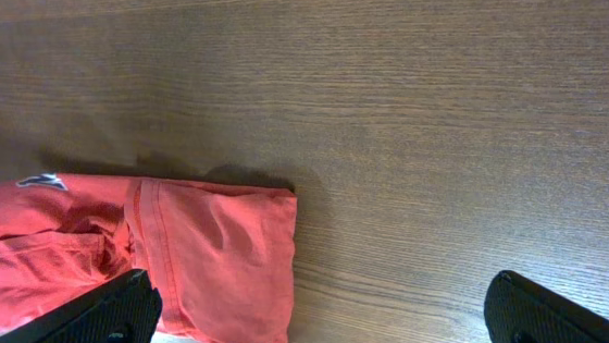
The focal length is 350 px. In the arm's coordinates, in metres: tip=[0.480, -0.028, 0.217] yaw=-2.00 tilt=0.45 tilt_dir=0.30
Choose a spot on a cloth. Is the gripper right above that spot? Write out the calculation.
Cloth: pixel (74, 228)
Spot straight below the gripper: (401, 204)
Gap right in the picture ≈ -0.356 m
Gap up in the picture ≈ -0.042 m
Picture right, in the arm's axes = (cos(yaw), sin(yaw)) = (cos(-2.00), sin(-2.00)) = (-0.416, -0.909)
Picture up, in the arm's axes = (-sin(yaw), cos(yaw)) = (0.909, -0.416)
Move = gap right · picture right + gap up · picture up = -0.356 · (-0.416, -0.909) + (-0.042) · (0.909, -0.416) = (0.110, 0.341) m
New position = tip + move = (0.480, -0.028) + (0.110, 0.341) = (0.590, 0.313) m
Distance to move = √(0.110² + 0.341²) = 0.358 m
Lined up (within 0.02 m)? 0.358 ≥ 0.02, so no
